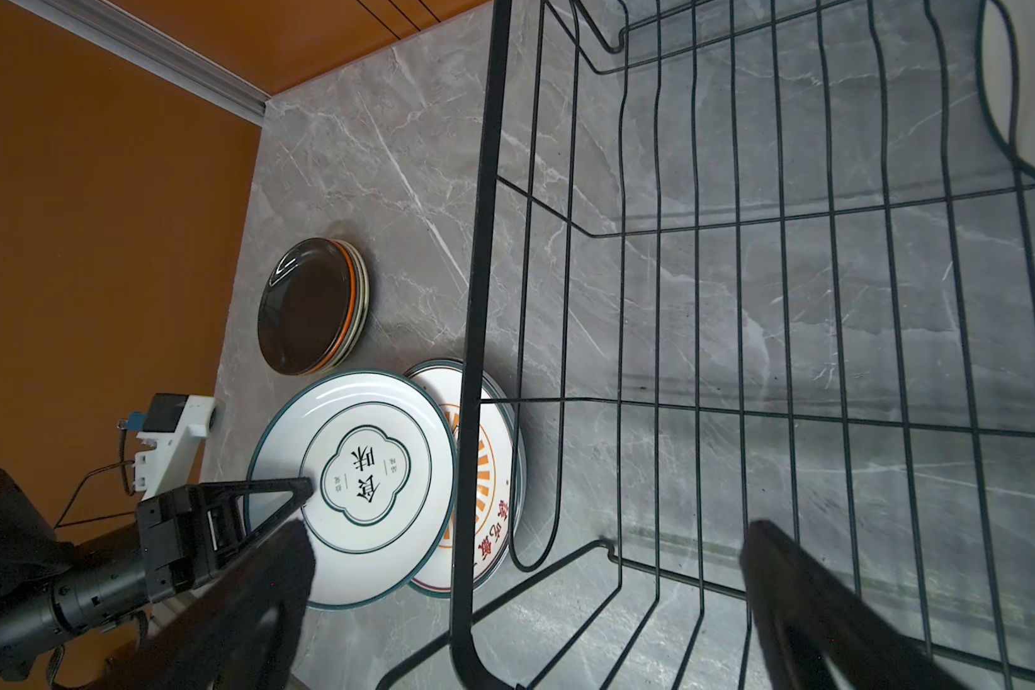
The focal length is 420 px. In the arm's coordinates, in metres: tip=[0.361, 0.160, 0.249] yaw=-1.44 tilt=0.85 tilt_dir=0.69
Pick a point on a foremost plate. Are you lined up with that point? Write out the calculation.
Foremost plate: pixel (360, 434)
Going straight down, the gripper lands at: (703, 447)
Error right in the image ≈ -0.289 m
Error up in the image ≈ 0.003 m
Image right, in the arm's axes = (cos(yaw), sin(yaw)) = (cos(-1.44), sin(-1.44)) = (0.130, -0.991)
Image up, in the arm's axes = (-sin(yaw), cos(yaw)) = (0.991, 0.130)
Move = error right · image right + error up · image up = -0.289 · (0.130, -0.991) + 0.003 · (0.991, 0.130) = (-0.035, 0.287) m
Target = tip + move = (0.361, 0.160) + (-0.035, 0.287) = (0.326, 0.447) m
Length of the move = √((-0.035)² + 0.287²) = 0.289 m
Lined up (within 0.02 m)? 0.289 ≥ 0.02, so no
